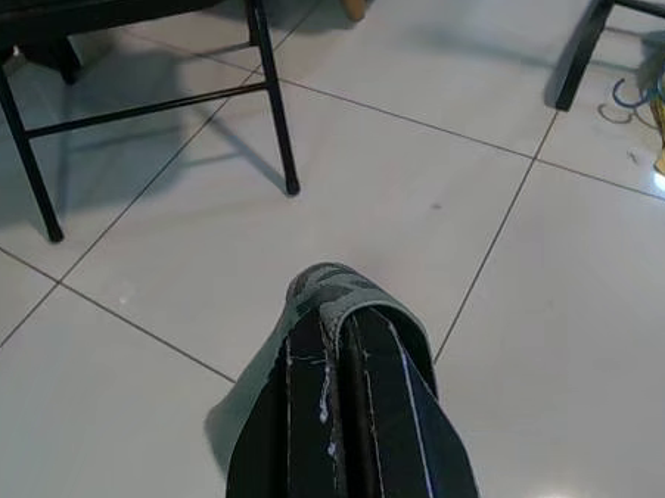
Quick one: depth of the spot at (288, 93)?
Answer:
I'd say 106.8 cm.
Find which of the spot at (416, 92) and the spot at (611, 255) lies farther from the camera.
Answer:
The spot at (416, 92) is the more distant one.
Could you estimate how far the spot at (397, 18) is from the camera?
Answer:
Maybe 117.9 cm.
